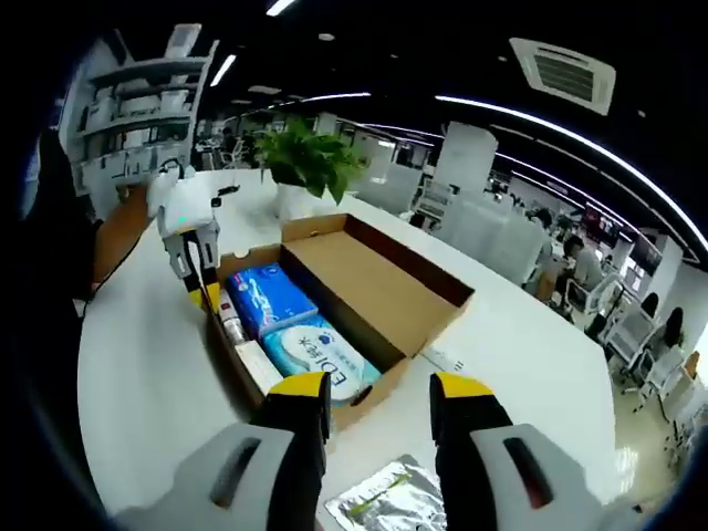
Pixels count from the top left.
- Say how far the surface at (453, 279) is from the surface at (242, 209). In centimetres, please.
- about 76.5 cm
- Give me the range from the camera to the surface at (351, 371). In centimetres, please.
- about 24.0 cm
- Using depth, how far is the surface at (538, 129) from the surface at (496, 356), in centimetres?
- about 484.7 cm
- In three-dimensional space, how far apart are the surface at (351, 371) and the surface at (245, 419), in centimetres?
- about 14.6 cm
